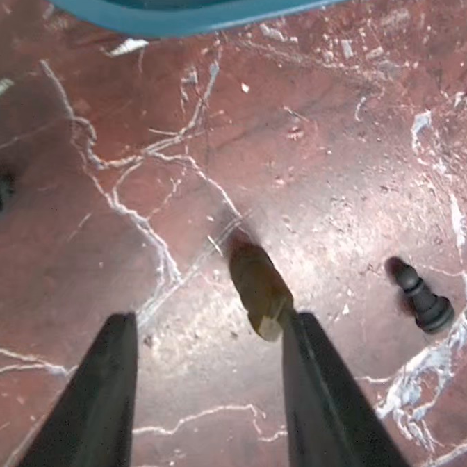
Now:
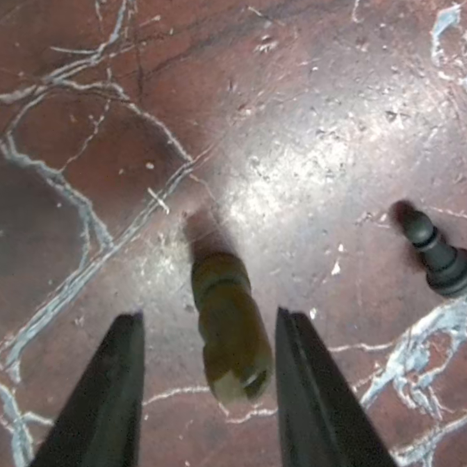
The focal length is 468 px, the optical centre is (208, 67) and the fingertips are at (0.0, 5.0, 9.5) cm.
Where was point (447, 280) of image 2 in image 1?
[429, 318]
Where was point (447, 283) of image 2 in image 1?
[430, 321]
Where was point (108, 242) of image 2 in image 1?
[176, 276]
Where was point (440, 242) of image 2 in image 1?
[424, 289]
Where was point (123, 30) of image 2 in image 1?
[198, 120]
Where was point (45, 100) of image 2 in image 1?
[141, 166]
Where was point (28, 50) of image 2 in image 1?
[133, 130]
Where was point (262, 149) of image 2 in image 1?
[291, 210]
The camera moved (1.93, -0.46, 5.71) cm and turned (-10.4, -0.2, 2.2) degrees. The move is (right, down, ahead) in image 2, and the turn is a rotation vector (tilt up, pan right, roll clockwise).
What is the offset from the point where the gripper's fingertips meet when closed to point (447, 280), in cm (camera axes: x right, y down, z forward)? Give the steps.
Same point in image 1: (429, 318)
Lens distortion: small, but non-square pixels can throw off triangulation
Depth by eye ≈ 13.8 cm
Right of the camera ≈ 7.0 cm
Down from the camera ≈ 5.9 cm
From the fingertips = (right, down, depth) − fingertips = (7.0, 5.9, 13.8) − (0.0, 5.0, 9.5) = (7.0, 0.9, 4.3) cm
Is that point where the fingertips would close? no
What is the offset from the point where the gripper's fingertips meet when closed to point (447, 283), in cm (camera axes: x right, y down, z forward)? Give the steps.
Same point in image 1: (430, 321)
Lens distortion: small
Without the rotation = (430, 321) rotated by (10.4, 0.2, -2.2) degrees = (423, 212)
Disparity in y = 212 − 283 = -71 px
Pixels from centre = 212 − 67 = 145 px
Depth = (focal length × move down − pixels from centre × move ahead) / disparity = (468 × (-0.46) − 145 × 5.71) / (-71) = (-215.28 − 827.95) / (-71) = -1043.23 / (-71) = 14.7 cm
Right of the camera ≈ 7.6 cm
Down from the camera ≈ 6.3 cm
From the fingertips = (right, down, depth) − fingertips = (7.6, 6.3, 14.7) − (0.0, 5.0, 9.5) = (7.6, 1.3, 5.2) cm
Is that point where the fingertips would close? no
